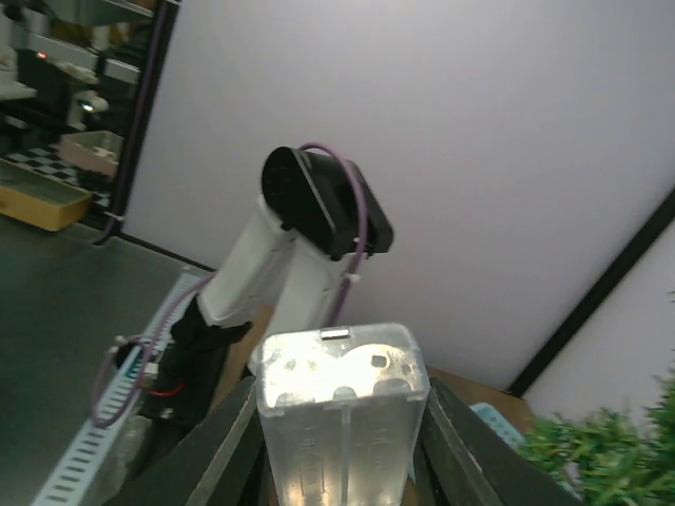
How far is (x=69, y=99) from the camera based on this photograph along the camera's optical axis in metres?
1.19

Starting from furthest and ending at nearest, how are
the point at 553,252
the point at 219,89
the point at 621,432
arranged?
the point at 553,252 → the point at 219,89 → the point at 621,432

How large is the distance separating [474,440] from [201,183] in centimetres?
81.4

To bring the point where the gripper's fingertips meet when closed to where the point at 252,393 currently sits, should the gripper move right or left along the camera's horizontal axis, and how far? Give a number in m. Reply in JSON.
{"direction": "left", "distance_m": 0.018}

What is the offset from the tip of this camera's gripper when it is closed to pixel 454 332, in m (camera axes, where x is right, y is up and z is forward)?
(0.282, -0.156, 0.889)

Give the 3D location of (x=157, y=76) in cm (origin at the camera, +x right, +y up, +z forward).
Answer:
(-31.1, 30.9, 71.4)

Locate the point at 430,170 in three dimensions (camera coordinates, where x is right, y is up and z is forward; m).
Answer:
(0.186, 0.162, 0.803)

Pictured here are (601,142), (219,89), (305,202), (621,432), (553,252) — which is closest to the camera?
(621,432)

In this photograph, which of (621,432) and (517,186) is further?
(517,186)

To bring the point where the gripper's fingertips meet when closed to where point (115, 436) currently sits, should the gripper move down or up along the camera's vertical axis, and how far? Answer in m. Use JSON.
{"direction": "down", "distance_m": 0.188}

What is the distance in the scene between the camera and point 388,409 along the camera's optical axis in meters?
0.08

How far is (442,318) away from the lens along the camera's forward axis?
0.96m

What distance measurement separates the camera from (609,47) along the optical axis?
2.338ft

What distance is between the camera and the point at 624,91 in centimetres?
74.7

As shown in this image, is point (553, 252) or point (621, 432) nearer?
point (621, 432)

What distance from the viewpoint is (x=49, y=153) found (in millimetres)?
977

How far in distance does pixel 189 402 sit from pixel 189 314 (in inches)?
5.05

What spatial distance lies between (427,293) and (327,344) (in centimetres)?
88.1

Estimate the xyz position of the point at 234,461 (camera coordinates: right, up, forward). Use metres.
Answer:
(-0.015, -0.032, 0.062)

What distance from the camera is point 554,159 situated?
0.80 m

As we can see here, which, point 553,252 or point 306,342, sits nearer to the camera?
point 306,342

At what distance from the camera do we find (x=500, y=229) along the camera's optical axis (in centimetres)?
86.5

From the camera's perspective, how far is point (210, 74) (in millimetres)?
718

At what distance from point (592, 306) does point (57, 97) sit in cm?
153.9

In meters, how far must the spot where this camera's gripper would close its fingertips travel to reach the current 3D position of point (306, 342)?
0.02

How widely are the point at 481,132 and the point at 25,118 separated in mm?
1205

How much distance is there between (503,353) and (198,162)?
831 mm
